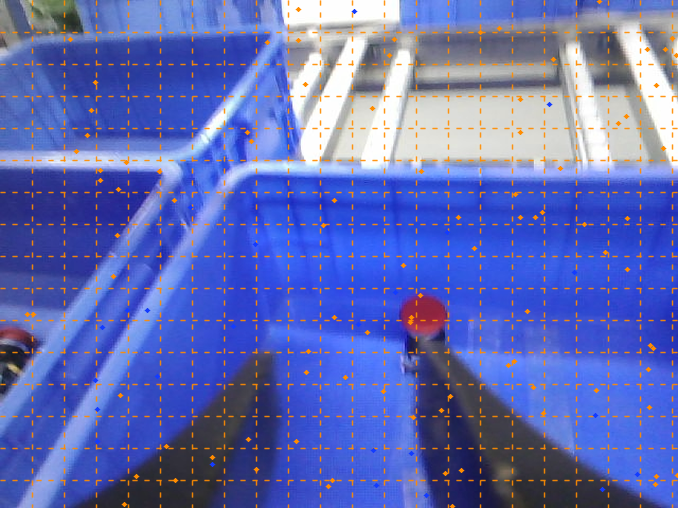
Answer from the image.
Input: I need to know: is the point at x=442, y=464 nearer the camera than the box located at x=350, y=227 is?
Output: yes
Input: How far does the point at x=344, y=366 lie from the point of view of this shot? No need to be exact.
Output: 19 inches
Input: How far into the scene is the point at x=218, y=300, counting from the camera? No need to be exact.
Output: 17 inches
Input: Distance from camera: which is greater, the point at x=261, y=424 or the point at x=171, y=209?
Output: the point at x=171, y=209
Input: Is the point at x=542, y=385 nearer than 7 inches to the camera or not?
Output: no
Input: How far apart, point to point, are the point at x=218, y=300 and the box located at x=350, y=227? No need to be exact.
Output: 5 inches
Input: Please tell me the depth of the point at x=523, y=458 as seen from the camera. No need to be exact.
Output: 3 inches
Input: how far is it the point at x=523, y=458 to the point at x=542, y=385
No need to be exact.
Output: 16 inches
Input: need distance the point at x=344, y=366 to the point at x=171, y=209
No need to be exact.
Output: 8 inches
